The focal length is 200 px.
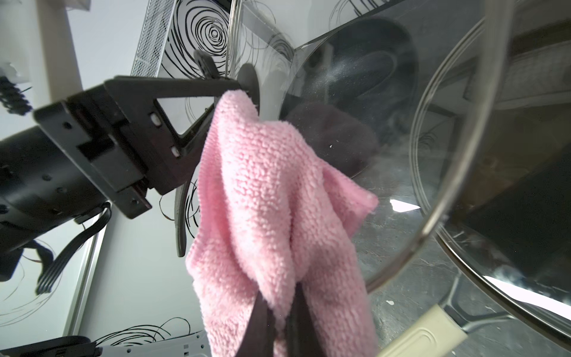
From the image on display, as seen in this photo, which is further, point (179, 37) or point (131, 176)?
point (179, 37)

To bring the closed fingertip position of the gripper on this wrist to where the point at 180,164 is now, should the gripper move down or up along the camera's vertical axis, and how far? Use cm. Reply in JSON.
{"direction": "up", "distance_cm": 5.9}

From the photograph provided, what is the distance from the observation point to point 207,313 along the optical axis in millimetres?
89

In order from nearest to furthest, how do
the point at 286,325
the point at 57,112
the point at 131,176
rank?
the point at 286,325, the point at 57,112, the point at 131,176

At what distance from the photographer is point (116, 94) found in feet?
0.340

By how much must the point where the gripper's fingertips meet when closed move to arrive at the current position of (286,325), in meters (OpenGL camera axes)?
(0.002, 0.004, 0.027)

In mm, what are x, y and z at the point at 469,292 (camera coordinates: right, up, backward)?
(187, -105, -196)

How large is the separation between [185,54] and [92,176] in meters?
0.589

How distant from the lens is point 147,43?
471 millimetres

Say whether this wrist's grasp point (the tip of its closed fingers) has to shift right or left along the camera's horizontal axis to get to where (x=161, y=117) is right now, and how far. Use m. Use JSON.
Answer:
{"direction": "left", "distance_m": 0.073}

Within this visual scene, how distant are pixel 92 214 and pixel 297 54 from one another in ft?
2.319

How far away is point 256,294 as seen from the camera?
0.275 feet

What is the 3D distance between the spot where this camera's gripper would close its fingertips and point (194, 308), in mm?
777

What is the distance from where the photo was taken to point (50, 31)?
0.333 ft

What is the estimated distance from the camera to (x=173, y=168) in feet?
0.429

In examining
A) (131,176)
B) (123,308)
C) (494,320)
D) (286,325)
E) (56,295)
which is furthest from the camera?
(123,308)

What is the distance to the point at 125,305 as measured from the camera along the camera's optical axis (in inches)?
22.81

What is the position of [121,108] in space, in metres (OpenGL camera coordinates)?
(-0.085, 0.035, -0.107)

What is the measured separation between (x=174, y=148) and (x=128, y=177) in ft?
0.100

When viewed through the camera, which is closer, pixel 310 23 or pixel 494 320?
pixel 494 320

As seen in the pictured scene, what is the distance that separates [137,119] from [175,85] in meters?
0.029

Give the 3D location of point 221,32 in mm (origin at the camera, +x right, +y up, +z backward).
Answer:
(-177, 410, -605)

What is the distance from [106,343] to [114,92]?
30.96 inches

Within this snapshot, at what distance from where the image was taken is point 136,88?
10.8 cm

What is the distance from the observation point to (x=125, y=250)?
1.829ft

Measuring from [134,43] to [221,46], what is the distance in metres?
0.226

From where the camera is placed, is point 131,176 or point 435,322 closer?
point 131,176
